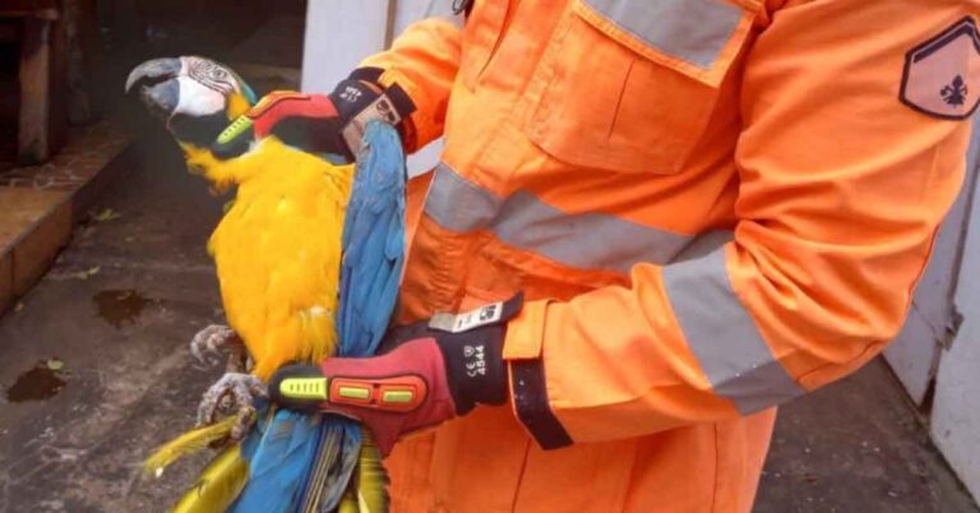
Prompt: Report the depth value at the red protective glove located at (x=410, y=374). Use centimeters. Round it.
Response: 150cm from the camera.

